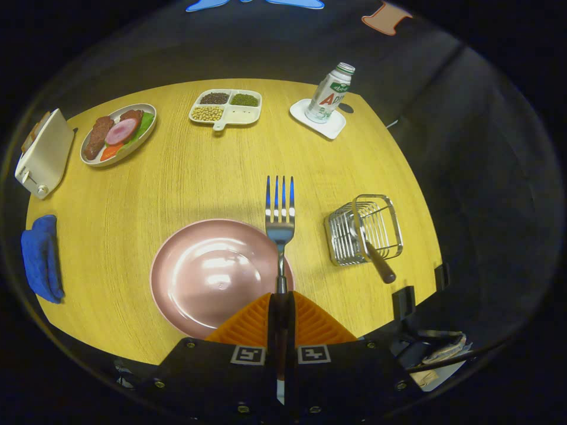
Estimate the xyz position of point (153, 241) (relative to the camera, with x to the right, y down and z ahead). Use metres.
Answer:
(-0.197, 0.047, 0.244)

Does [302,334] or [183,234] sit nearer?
[302,334]

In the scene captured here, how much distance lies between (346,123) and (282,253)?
51.5 centimetres

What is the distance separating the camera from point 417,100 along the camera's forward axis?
21.69 inches

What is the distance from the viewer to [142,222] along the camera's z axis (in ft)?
0.816

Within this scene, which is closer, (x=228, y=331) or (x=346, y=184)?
(x=228, y=331)

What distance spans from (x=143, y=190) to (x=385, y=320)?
52.6 cm

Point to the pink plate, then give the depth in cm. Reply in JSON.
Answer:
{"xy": [209, 274], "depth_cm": 24.4}

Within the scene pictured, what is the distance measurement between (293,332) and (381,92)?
3.025 ft

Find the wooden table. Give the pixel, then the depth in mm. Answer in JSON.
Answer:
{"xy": [209, 171], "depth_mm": 315}

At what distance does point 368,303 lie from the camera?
29.0 centimetres

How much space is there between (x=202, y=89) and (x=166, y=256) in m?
0.541

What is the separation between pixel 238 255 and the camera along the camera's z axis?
10.42 inches

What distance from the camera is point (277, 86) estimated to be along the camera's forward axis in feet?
1.683

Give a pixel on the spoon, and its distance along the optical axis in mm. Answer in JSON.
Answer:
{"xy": [374, 257], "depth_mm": 204}

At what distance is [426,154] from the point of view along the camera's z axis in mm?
638

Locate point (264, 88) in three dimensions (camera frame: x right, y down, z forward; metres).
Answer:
(-0.060, -0.451, 0.489)

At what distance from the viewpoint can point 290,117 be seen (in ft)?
1.441

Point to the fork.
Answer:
(280, 218)

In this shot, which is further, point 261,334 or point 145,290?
point 145,290

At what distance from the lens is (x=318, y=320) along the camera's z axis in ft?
0.311
